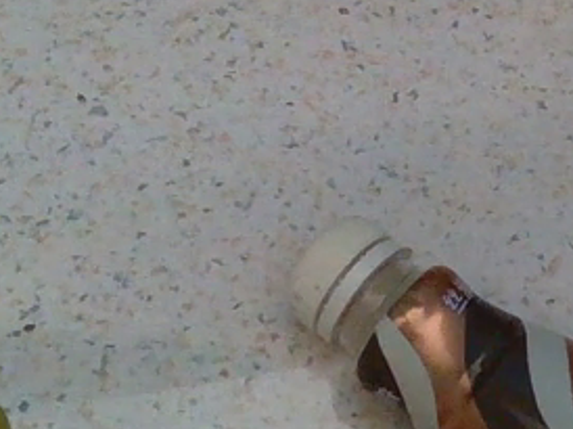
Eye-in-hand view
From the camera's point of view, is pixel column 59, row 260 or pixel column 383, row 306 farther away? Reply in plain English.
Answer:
I think pixel column 59, row 260.
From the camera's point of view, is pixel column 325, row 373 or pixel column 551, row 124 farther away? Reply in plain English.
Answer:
I think pixel column 551, row 124.
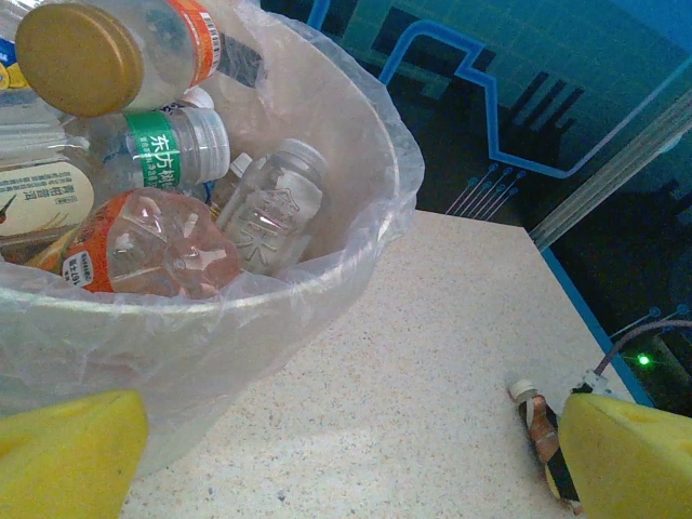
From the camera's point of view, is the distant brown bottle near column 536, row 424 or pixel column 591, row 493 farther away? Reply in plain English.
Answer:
I think the distant brown bottle near column 536, row 424.
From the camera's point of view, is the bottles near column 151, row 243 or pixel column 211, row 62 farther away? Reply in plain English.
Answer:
I think pixel column 211, row 62.
